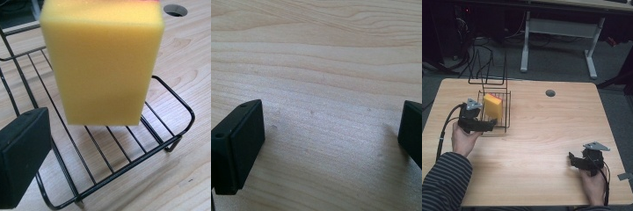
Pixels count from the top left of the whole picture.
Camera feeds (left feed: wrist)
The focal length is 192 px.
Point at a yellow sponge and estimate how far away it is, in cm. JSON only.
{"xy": [103, 61], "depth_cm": 12.1}
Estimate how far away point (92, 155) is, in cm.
20.7
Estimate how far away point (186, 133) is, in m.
0.226
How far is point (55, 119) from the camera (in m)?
0.230
